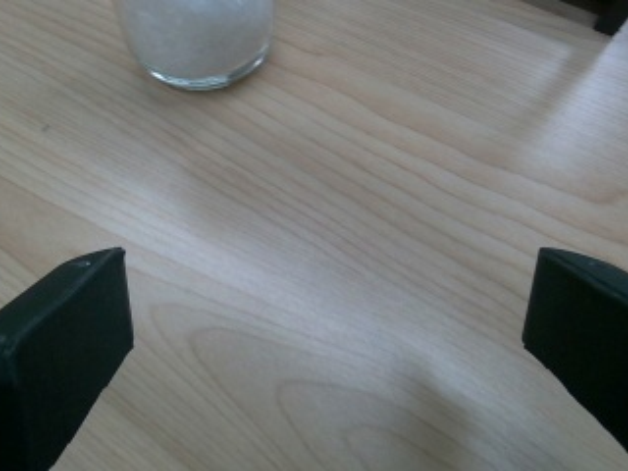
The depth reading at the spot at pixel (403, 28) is 0.202 meters.
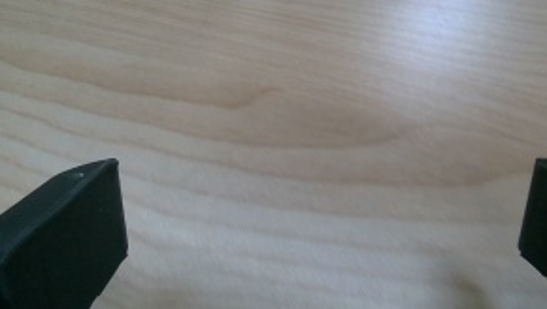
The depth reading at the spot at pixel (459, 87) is 0.144 meters.
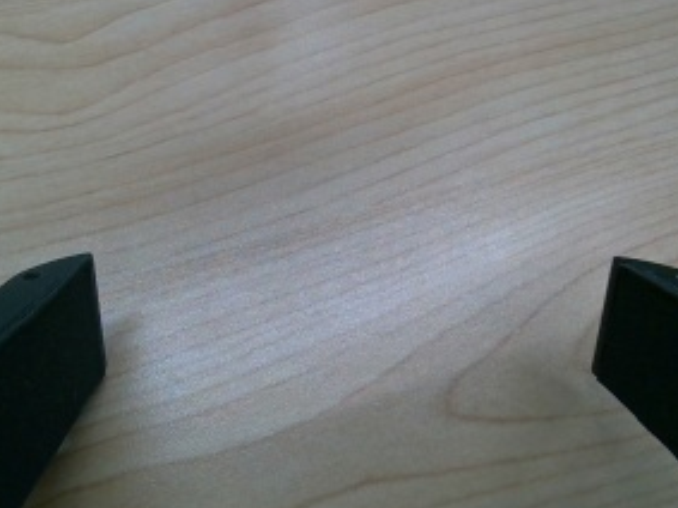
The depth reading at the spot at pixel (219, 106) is 0.125 meters.
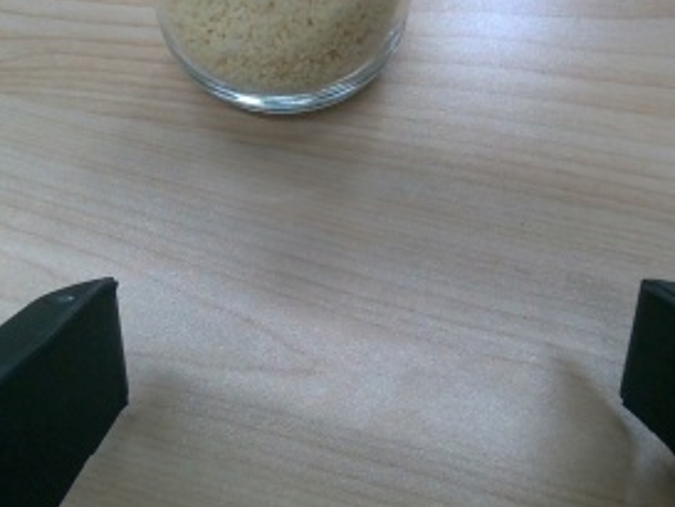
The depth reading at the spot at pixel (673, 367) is 0.076 meters.
